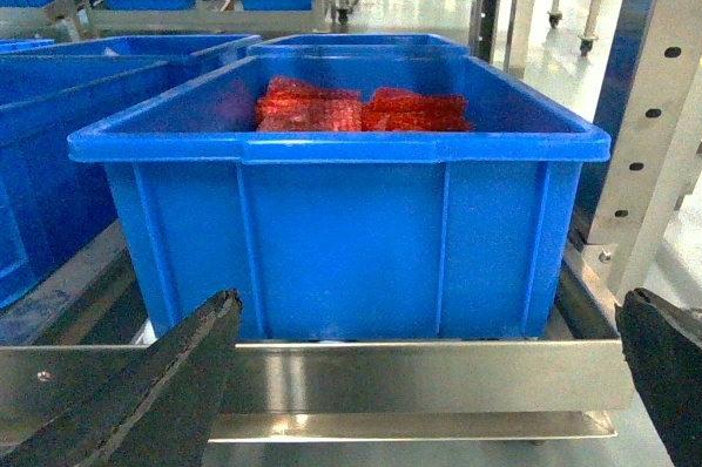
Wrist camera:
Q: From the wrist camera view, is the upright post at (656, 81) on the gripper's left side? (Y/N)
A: N
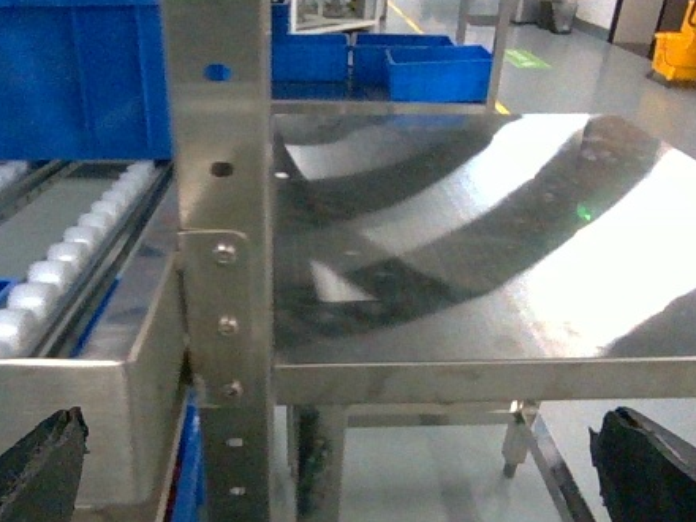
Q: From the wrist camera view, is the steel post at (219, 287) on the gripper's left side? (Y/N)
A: Y
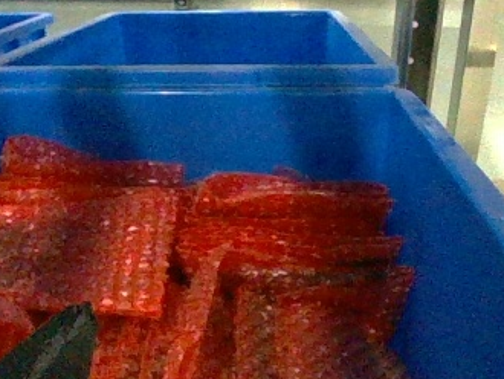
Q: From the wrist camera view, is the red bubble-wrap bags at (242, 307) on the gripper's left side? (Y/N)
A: Y
